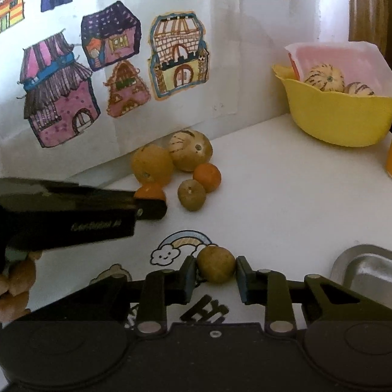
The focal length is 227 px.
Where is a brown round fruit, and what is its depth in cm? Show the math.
Pixel: (216, 264)
Edge pixels: (209, 282), (222, 247)
Span in the image = √((222 - 209)² + (282 - 247)²) = 37 px
Actual span ≈ 2.4 cm
Depth = focal length × actual span / span in the image = 227 × 2.4 / 37 = 14.7 cm
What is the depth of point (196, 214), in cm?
21.7
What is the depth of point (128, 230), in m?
0.138
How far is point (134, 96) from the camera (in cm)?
20.8
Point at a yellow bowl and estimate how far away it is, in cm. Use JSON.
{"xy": [339, 116], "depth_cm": 23.6}
